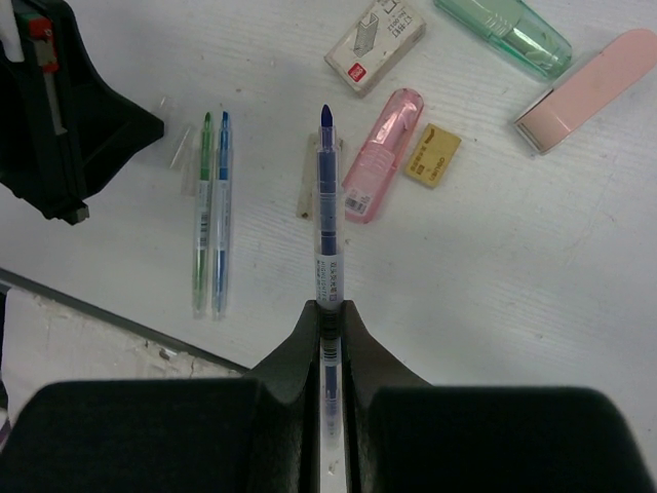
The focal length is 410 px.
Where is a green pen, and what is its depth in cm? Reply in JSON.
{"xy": [203, 194], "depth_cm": 27.5}
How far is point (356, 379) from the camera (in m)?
0.08
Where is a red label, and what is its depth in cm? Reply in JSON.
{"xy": [356, 72], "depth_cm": 23.2}
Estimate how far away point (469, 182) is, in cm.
24.6
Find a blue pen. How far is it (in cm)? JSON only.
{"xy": [224, 154], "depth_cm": 27.0}
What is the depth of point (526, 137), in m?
0.23
